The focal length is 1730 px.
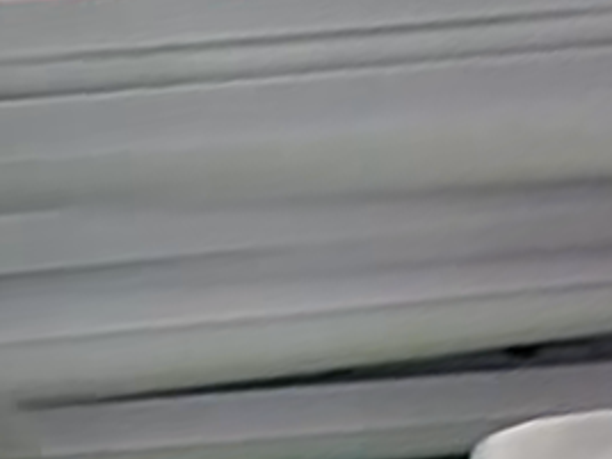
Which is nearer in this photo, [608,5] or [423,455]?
[608,5]

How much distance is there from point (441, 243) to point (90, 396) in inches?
4.71

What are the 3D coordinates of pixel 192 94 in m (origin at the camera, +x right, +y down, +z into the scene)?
(-0.032, -0.038, 0.489)

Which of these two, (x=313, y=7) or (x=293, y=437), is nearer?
(x=313, y=7)

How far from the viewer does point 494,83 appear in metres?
0.497

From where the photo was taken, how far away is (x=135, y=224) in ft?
1.652

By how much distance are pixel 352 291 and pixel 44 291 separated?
0.094 metres

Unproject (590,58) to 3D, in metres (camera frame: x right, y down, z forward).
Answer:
(0.081, -0.049, 0.498)

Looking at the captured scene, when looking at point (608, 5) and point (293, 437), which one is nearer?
point (608, 5)

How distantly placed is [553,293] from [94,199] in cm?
15.0

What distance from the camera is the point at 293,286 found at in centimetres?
52.7

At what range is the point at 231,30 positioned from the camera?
48.6cm

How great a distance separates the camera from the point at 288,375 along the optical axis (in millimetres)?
550

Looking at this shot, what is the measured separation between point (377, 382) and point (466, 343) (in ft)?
0.102

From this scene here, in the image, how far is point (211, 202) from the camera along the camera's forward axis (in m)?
0.504

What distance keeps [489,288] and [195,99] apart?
0.116 meters

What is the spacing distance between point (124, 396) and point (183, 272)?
0.169ft

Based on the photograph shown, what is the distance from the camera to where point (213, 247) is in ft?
1.682

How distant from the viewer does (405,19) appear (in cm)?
49.0

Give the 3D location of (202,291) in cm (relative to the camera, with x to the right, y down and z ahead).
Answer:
(-3.1, 1.9, 52.2)

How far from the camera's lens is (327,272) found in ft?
1.725
